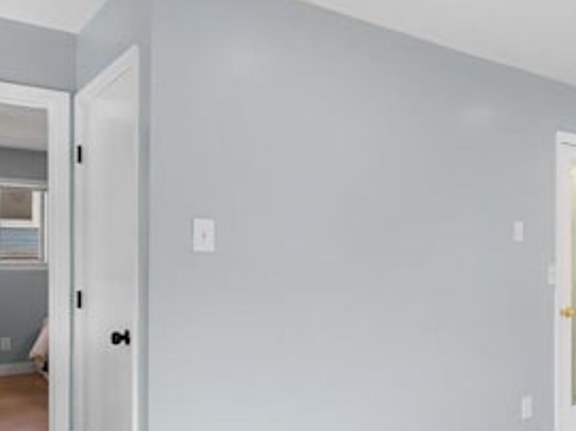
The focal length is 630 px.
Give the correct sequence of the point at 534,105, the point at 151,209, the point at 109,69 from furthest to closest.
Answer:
the point at 534,105
the point at 109,69
the point at 151,209

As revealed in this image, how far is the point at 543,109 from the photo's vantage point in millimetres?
3855

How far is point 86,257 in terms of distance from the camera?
3470 mm

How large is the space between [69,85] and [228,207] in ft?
4.60

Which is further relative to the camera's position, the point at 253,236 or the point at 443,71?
the point at 443,71

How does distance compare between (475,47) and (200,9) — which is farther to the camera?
(475,47)

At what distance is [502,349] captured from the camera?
3520mm

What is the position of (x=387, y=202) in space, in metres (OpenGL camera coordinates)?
(0.51, 0.06, -3.16)

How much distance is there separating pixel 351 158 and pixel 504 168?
3.68 ft

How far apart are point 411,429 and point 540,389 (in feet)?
3.55

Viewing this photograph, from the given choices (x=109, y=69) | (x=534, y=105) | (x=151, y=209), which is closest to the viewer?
(x=151, y=209)

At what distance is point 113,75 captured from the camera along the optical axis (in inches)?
120

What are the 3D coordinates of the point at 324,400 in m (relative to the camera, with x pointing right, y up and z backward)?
(0.17, -0.86, -2.89)

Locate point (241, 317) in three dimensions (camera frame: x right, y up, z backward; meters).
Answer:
(-0.18, -0.43, -2.73)

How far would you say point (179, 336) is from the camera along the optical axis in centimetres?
260

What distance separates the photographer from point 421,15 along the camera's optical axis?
121 inches

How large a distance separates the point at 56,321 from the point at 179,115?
149 centimetres

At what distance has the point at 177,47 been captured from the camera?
8.84 ft

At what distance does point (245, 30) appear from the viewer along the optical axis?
2843mm

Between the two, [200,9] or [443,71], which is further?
[443,71]

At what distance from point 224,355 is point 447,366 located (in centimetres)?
130

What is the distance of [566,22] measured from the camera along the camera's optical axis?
301cm

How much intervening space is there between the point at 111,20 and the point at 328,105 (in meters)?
1.03
